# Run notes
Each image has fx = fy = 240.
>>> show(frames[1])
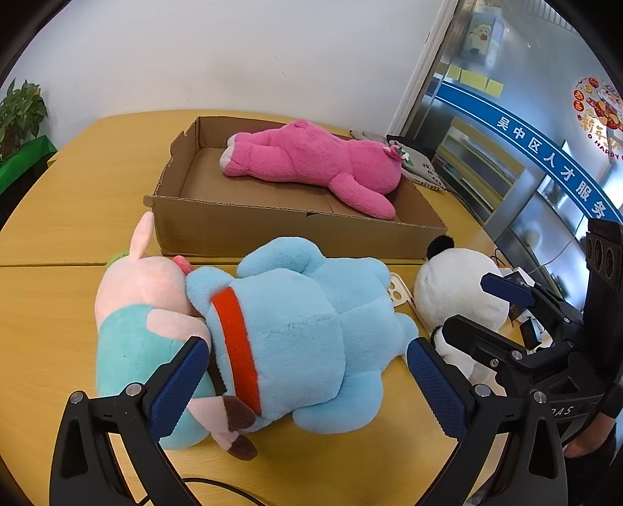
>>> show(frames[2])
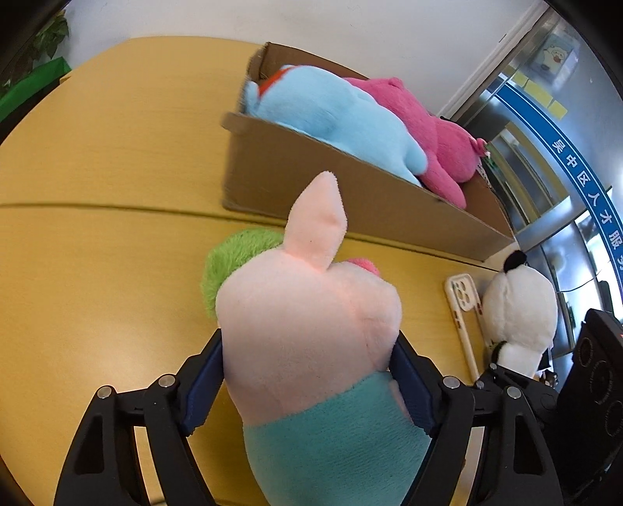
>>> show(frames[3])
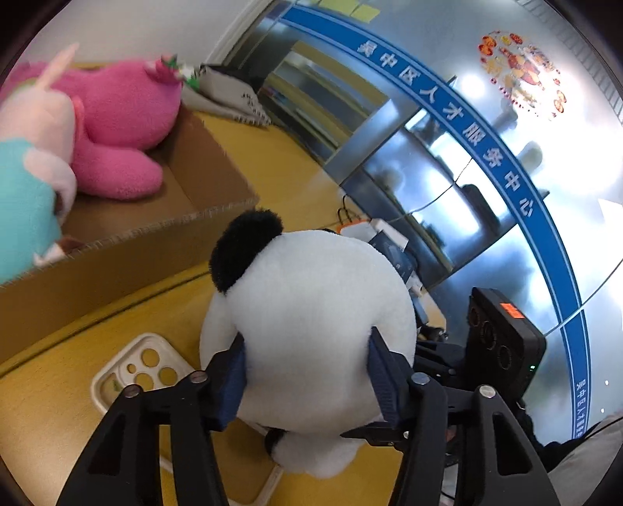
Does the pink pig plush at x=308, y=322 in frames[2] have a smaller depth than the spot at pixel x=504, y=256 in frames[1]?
Yes.
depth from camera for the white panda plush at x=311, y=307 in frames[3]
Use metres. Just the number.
0.107
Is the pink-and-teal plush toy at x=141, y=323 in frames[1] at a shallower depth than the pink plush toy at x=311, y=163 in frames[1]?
Yes.
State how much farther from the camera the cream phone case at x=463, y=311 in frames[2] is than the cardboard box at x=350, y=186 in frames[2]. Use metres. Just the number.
0.098
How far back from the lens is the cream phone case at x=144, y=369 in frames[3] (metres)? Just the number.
0.131
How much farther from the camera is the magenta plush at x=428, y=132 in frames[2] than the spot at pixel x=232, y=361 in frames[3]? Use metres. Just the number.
0.225
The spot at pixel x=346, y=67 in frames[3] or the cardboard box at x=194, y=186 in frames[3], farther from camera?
spot at pixel x=346, y=67 in frames[3]
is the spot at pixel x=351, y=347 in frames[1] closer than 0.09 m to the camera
No.
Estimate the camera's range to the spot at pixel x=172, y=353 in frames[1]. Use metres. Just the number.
0.127
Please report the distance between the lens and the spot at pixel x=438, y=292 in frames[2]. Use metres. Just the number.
0.265
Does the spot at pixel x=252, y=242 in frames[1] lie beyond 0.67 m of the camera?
No.
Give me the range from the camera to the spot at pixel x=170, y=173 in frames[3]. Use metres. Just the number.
0.254
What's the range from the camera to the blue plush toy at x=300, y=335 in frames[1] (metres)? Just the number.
0.160
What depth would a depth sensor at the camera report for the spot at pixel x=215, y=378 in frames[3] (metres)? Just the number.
0.077
